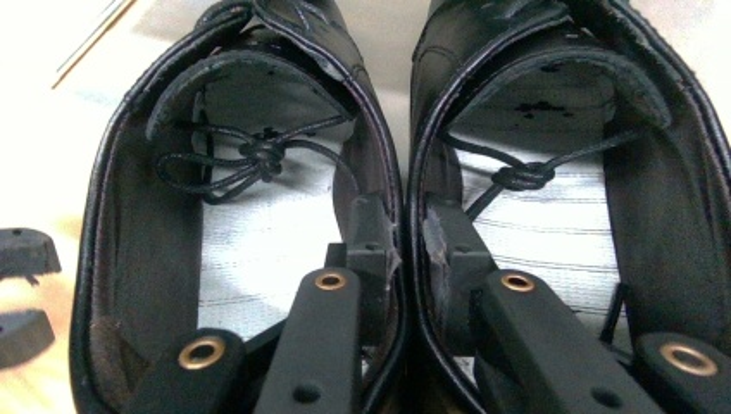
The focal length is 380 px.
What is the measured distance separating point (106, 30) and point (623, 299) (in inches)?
16.65

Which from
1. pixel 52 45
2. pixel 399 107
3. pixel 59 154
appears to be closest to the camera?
pixel 399 107

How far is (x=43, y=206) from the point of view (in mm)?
250

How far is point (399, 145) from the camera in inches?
9.03

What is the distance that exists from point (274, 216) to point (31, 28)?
32.6 cm

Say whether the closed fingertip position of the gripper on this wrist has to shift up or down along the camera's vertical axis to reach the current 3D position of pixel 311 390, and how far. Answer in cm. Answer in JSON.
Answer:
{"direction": "down", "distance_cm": 1.7}

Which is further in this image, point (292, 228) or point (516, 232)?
point (292, 228)

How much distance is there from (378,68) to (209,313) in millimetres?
188

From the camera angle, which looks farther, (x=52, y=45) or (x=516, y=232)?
(x=52, y=45)

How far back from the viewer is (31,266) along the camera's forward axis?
0.15m

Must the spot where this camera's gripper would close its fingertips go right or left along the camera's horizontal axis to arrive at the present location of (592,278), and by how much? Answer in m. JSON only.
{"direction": "right", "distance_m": 0.101}

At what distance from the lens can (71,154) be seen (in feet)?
0.88

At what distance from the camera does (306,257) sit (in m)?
0.20

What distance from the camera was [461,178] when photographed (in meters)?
0.19

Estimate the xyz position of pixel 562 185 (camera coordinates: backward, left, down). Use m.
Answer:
(-0.193, -0.103, -0.012)

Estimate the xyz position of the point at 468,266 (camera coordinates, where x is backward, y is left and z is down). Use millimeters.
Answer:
(-80, -22, 13)

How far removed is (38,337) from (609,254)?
0.24 metres

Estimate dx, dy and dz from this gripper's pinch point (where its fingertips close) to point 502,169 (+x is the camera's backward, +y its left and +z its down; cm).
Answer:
(-7.3, -6.0, -2.7)

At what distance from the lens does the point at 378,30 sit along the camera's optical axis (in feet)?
0.90

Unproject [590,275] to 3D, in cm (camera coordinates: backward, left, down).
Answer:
(-18.0, -11.0, 3.2)

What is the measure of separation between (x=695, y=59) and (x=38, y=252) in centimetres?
35.9

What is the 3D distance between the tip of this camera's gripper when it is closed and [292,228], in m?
0.11

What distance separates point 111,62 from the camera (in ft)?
0.99

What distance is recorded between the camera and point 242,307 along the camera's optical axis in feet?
0.64

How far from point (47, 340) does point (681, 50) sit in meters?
0.35

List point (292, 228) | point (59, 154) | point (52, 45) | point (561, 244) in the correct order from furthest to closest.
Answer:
point (52, 45), point (59, 154), point (292, 228), point (561, 244)

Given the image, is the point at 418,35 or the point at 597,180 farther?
the point at 418,35
